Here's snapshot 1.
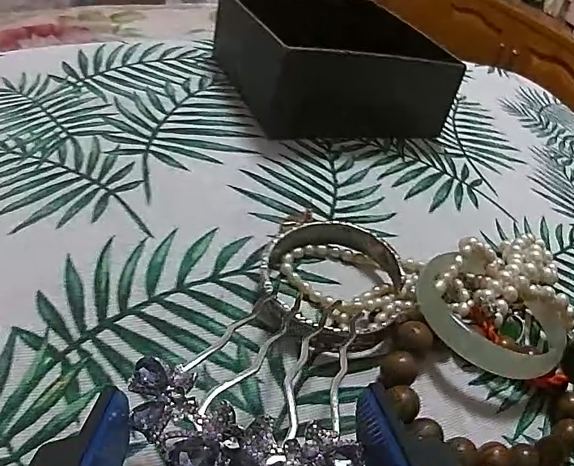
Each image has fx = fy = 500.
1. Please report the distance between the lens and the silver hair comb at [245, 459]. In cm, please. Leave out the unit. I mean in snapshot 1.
10.9
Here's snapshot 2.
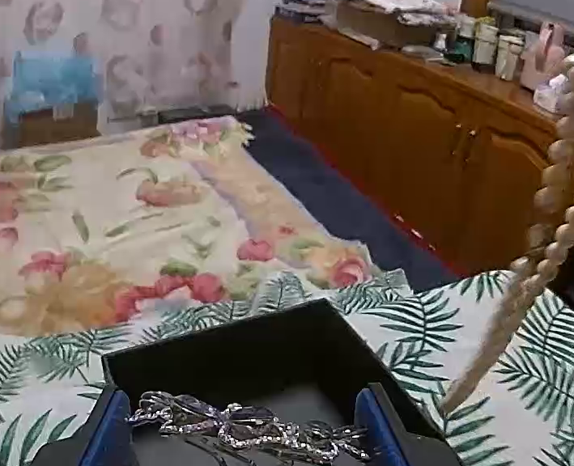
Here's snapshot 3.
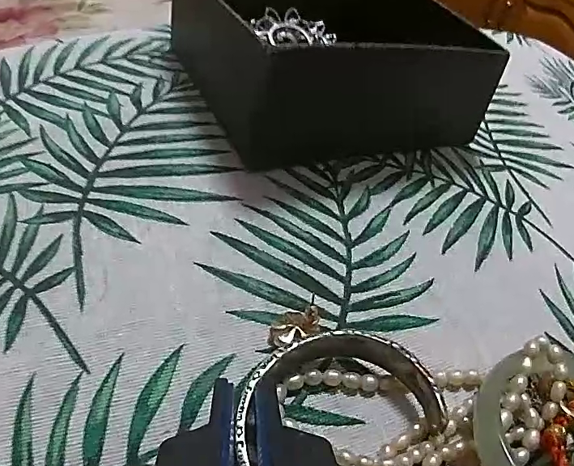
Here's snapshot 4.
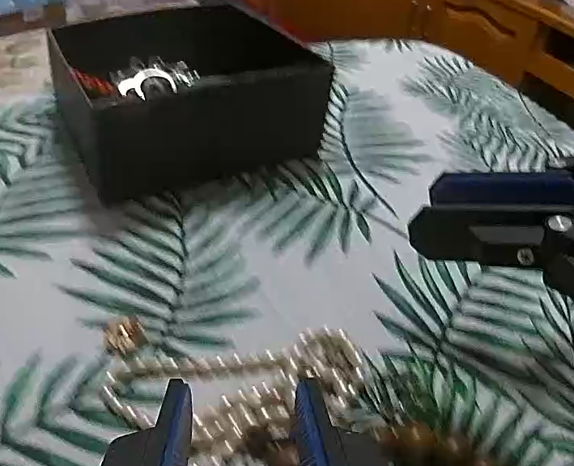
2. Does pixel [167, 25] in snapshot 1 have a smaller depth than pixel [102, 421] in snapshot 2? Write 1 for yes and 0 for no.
0
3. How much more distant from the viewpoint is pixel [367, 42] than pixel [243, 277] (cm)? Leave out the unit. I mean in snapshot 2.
87.9
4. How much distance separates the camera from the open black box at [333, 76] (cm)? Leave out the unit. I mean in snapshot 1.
26.4
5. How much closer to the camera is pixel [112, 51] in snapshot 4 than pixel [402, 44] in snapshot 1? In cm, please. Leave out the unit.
4.9
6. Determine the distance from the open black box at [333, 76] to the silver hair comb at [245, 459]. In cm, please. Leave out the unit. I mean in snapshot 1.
21.1
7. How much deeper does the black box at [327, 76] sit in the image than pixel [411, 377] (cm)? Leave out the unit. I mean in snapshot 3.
3.7
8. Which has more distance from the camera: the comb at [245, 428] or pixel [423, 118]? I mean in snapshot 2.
pixel [423, 118]
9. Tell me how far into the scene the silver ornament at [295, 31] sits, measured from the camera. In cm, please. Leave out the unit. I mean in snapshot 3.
28.2
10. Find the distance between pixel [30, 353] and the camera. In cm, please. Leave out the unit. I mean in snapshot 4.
16.4
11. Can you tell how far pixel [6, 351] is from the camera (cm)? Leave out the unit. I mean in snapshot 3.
12.9
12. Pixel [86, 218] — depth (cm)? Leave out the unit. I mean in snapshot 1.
20.5
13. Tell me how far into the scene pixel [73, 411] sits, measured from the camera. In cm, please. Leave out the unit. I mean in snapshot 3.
12.1
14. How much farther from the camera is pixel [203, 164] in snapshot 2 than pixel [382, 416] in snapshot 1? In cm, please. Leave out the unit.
110.9
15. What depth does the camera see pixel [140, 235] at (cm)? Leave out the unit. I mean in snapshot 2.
92.2
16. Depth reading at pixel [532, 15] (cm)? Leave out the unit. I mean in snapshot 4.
113.3
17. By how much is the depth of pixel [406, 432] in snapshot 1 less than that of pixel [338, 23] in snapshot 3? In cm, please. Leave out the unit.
20.4
